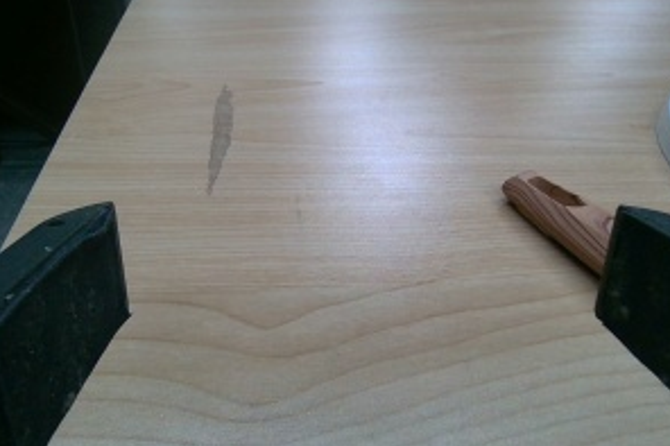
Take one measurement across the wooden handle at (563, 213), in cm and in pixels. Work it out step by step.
Real span ≈ 1.7 cm
Opposite edges: (548, 233), (577, 196)
Span in pixels = √((577 - 548)² + (233 - 196)²) = 47 px
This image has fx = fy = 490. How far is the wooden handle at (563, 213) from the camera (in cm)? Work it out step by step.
Depth = focal length × real span / span in pixels = 490 × 1.7 / 47 = 17.7 cm
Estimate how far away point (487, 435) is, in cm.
12.7
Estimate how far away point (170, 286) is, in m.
0.162
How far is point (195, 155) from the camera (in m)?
0.219
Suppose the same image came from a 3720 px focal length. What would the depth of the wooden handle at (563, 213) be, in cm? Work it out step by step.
Depth = focal length × real span / span in pixels = 3720 × 1.7 / 47 = 134.6 cm
